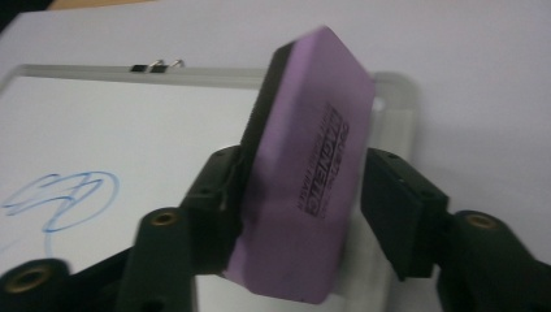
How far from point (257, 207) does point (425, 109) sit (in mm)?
124

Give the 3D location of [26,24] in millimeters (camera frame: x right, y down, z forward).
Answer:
(-386, -205, 437)

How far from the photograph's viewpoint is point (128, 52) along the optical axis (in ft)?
0.965

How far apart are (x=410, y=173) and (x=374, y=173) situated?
0.039 ft

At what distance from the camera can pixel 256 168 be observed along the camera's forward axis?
90 millimetres

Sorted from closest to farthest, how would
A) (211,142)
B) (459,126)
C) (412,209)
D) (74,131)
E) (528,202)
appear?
(412,209)
(528,202)
(459,126)
(211,142)
(74,131)

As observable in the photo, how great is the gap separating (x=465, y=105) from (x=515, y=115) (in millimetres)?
22

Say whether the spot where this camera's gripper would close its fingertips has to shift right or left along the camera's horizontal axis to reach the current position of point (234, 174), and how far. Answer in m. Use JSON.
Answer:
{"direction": "left", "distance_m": 0.021}

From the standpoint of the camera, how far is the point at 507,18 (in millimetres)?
168

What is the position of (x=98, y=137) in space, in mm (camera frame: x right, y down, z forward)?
(-146, -15, 232)

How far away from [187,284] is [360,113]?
11.2 centimetres

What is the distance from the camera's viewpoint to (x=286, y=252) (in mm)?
95

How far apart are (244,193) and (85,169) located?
190mm

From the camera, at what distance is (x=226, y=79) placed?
0.209 meters

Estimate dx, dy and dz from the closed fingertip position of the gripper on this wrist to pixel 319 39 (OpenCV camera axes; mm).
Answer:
(10, -55, 6)

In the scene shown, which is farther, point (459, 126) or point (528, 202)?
point (459, 126)

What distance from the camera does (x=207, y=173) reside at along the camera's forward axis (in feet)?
0.273

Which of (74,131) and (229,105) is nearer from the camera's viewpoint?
(229,105)

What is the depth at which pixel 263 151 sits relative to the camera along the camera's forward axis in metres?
0.091

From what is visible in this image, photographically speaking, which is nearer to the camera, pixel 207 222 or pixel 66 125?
pixel 207 222

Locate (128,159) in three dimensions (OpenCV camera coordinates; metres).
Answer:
(-0.109, 0.003, 0.208)

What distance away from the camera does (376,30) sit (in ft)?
0.647

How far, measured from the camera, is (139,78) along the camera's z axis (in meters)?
0.246

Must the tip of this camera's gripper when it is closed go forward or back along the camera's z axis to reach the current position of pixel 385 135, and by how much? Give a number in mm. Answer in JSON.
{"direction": "forward", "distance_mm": 37}

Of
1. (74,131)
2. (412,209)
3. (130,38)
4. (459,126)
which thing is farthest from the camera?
(130,38)

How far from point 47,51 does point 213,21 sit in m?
0.257

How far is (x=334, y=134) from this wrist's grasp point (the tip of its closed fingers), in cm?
2.1
